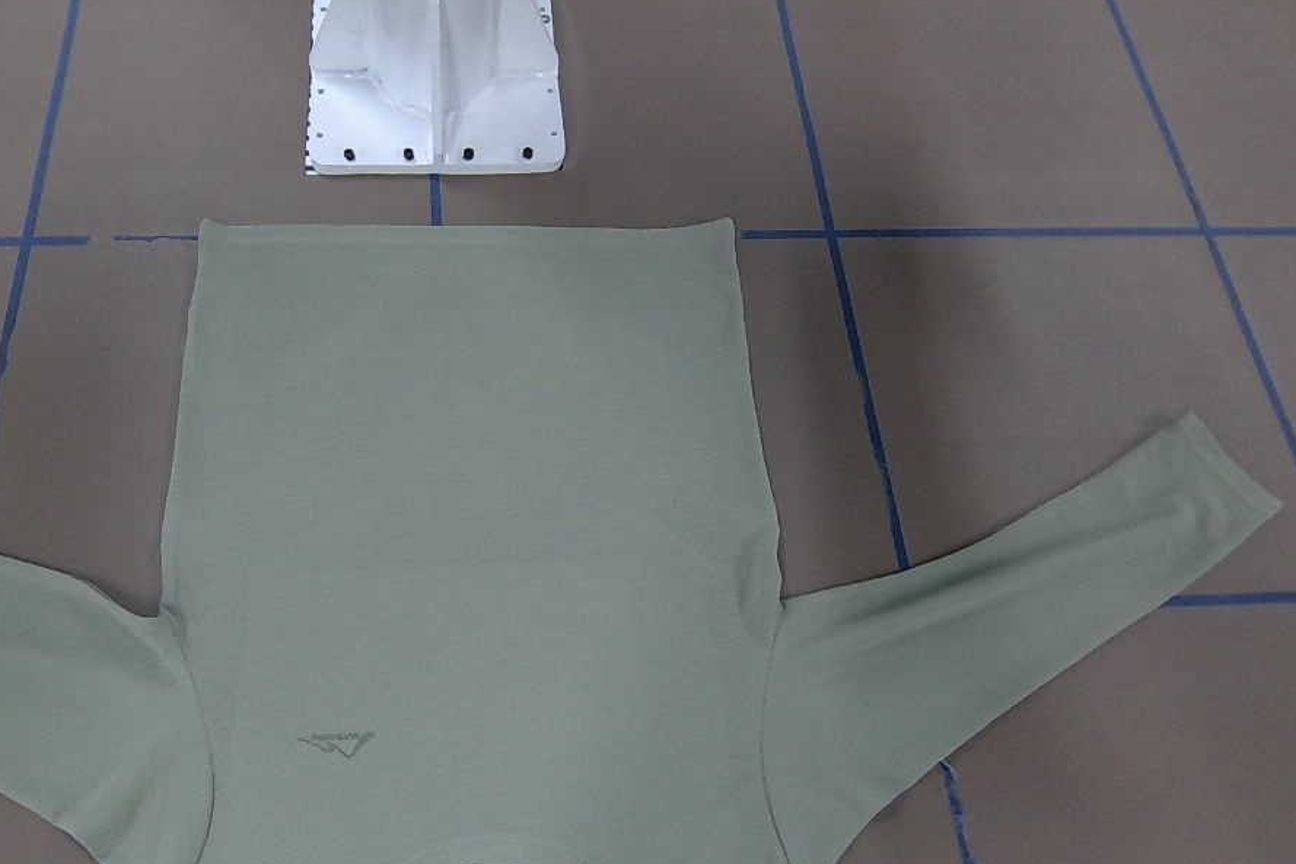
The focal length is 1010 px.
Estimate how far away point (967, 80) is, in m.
1.122
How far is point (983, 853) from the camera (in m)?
0.777
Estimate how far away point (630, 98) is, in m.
1.083
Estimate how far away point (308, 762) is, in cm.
78.1
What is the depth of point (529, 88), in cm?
107.1
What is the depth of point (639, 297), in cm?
97.6
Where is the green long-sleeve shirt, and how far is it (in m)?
(468, 678), 0.814 m
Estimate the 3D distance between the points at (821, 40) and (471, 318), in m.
0.549
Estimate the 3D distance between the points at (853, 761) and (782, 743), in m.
0.057
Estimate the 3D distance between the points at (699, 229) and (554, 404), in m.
0.249
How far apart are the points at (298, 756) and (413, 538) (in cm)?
20.2
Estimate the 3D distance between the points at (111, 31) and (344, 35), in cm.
27.4
